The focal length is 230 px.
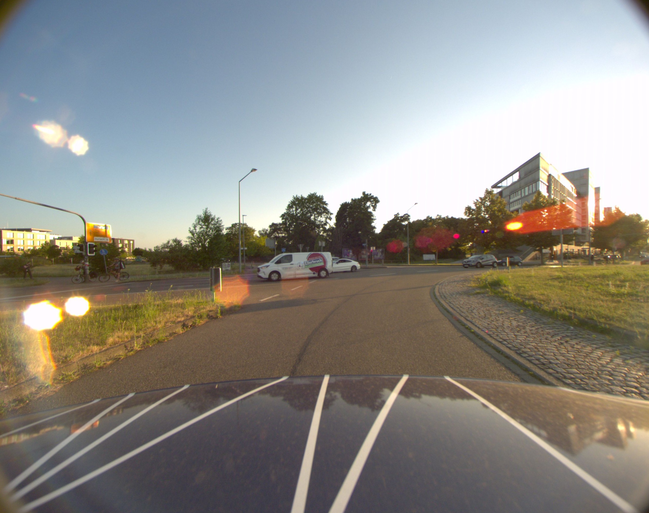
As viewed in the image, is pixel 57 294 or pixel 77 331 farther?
pixel 57 294

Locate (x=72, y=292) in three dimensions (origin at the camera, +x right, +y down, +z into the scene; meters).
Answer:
(-14.62, 2.09, 13.67)

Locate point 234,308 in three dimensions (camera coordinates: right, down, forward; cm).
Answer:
(-292, 168, 757)

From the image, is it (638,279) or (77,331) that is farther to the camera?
(638,279)

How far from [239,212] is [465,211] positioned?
4177 cm

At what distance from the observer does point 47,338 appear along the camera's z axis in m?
4.56

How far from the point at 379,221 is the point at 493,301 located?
4963 cm

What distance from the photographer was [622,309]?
542 cm

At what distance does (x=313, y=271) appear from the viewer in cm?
1660

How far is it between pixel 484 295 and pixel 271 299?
7867 millimetres

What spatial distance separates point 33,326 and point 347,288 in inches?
402

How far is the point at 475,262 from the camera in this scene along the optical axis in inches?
1043

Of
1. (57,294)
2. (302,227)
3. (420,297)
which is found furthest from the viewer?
(302,227)

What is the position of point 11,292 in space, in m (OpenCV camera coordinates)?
(-18.94, 2.21, 14.31)

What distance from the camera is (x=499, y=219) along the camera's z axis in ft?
123

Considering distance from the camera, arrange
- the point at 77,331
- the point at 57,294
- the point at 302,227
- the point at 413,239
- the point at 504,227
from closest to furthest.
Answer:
the point at 77,331, the point at 57,294, the point at 504,227, the point at 413,239, the point at 302,227

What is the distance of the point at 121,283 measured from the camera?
59.4ft

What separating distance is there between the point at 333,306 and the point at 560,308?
19.2 feet

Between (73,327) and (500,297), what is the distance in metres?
11.6

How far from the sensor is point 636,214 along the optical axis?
173 feet

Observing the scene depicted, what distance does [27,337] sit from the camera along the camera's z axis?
4.56m

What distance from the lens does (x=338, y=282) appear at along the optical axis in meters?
14.4

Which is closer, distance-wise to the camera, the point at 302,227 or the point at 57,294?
the point at 57,294
